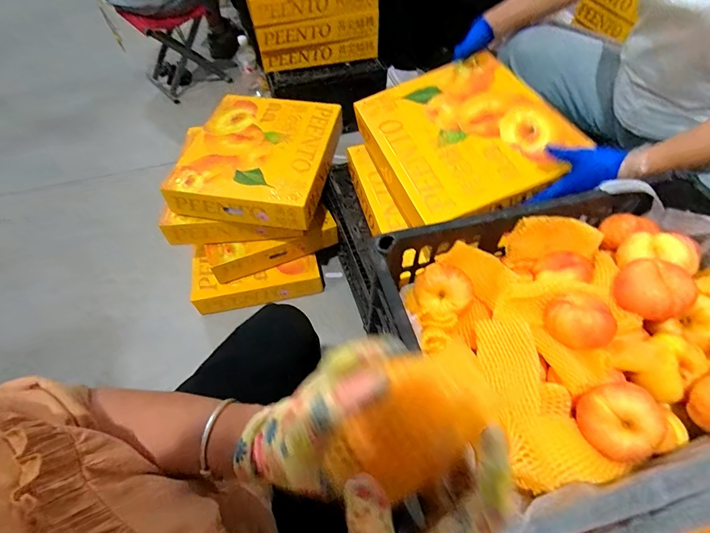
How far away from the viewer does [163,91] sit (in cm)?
166.6

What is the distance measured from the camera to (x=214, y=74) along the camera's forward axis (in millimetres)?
1638

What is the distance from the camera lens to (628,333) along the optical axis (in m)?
0.45

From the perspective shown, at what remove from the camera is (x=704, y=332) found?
0.45m

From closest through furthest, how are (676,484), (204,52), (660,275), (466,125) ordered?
(676,484) < (660,275) < (466,125) < (204,52)

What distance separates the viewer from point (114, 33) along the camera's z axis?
58.28 inches

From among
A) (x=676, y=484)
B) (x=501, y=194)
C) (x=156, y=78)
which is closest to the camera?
(x=676, y=484)

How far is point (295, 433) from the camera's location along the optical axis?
0.25 m

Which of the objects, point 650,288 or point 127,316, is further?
point 127,316

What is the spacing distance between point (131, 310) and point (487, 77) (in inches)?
45.80

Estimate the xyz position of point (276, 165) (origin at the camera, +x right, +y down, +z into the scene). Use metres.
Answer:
(-0.183, -0.234, 0.867)

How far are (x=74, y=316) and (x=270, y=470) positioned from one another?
3.730 feet

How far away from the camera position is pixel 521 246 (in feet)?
1.78

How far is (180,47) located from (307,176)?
1.19 m

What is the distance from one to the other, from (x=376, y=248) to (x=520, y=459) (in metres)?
0.27

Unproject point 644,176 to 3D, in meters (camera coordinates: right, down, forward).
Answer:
(0.427, -0.132, 0.549)

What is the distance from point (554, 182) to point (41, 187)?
5.412 ft

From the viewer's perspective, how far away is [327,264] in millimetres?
1116

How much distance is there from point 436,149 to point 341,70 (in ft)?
2.55

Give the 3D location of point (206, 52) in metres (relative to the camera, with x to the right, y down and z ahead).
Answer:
(-0.794, -1.145, 1.997)

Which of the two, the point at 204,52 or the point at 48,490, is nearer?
the point at 48,490

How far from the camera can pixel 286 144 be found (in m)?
0.93

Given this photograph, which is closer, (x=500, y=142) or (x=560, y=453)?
(x=560, y=453)
